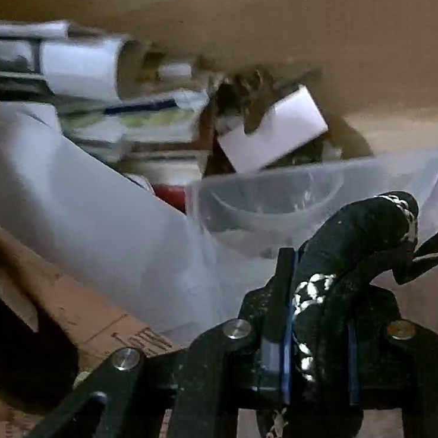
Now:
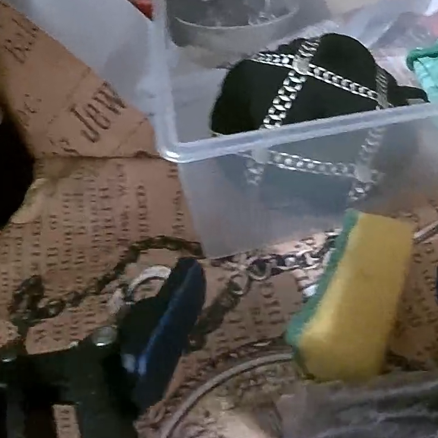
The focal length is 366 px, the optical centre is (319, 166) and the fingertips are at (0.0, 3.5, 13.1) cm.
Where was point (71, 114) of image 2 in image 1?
[113, 338]
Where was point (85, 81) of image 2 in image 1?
[126, 320]
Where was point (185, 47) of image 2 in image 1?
[226, 234]
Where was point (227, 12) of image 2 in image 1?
[269, 194]
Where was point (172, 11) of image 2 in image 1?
[208, 203]
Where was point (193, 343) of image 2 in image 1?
out of view
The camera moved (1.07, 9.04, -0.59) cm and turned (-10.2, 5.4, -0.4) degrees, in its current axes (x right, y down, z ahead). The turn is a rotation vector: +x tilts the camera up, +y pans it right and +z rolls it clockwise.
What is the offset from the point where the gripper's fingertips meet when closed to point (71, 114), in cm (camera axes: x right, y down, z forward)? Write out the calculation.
Match in image 1: (113, 338)
Lens distortion: too large to triangulate
Depth by eye ≈ 16.4 cm
Right of the camera ≈ -13.6 cm
Down from the camera ≈ -2.9 cm
From the fingertips = (right, down, depth) − fingertips = (-13.6, -2.9, 16.4) − (0.0, 3.5, 13.1) = (-13.6, -6.4, 3.3) cm
Between the fingers? no
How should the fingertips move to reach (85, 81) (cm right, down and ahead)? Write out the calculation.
Match in image 1: (126, 320)
Lens distortion: too large to triangulate
Depth by eye ≈ 15.4 cm
Right of the camera ≈ -11.9 cm
Down from the camera ≈ -4.3 cm
From the fingertips = (right, down, depth) − fingertips = (-11.9, -4.3, 15.4) − (0.0, 3.5, 13.1) = (-11.9, -7.8, 2.3) cm
Between the fingers? no
